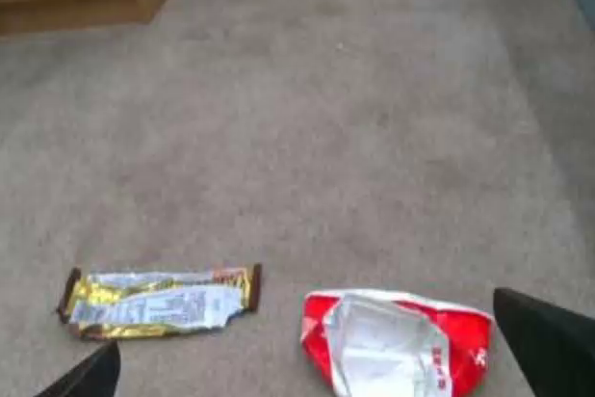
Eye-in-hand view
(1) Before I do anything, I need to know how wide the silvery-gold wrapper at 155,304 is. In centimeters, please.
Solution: roughly 6.2 cm
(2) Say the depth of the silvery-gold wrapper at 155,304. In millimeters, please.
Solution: roughly 465 mm
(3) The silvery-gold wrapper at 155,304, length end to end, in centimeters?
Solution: roughly 20.2 cm
